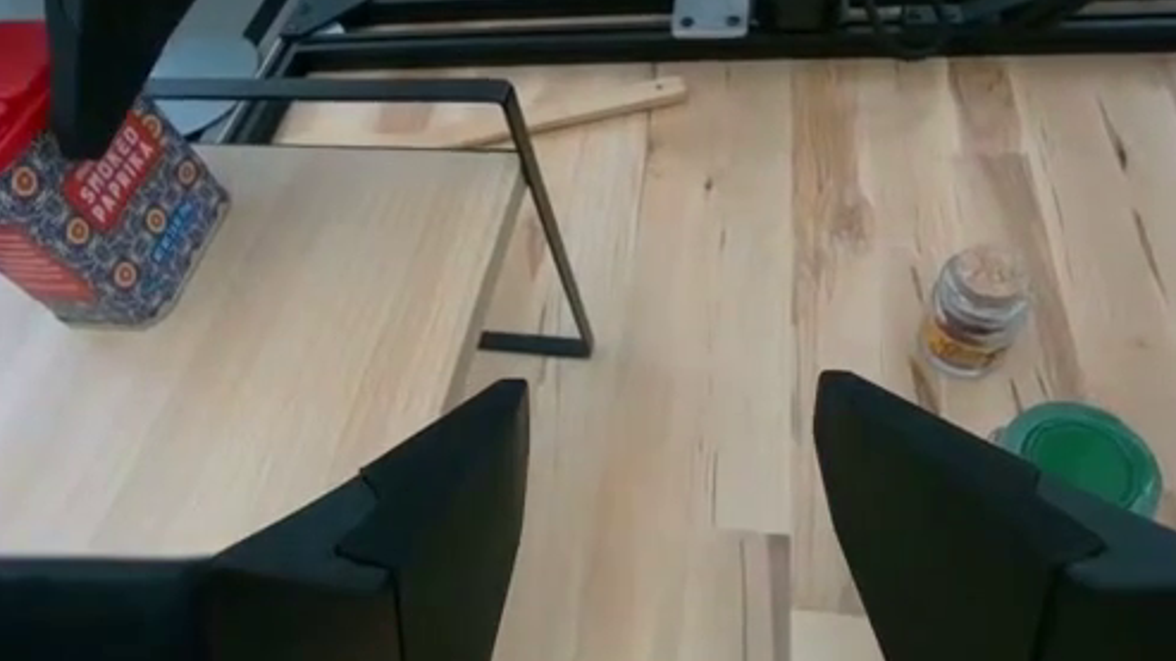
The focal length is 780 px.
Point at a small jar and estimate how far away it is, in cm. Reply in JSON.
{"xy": [976, 311], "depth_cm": 33.6}
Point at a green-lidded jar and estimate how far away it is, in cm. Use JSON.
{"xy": [1067, 437], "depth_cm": 25.1}
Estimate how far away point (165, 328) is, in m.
0.265
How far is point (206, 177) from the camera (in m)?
0.287
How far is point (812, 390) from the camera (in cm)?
37.8
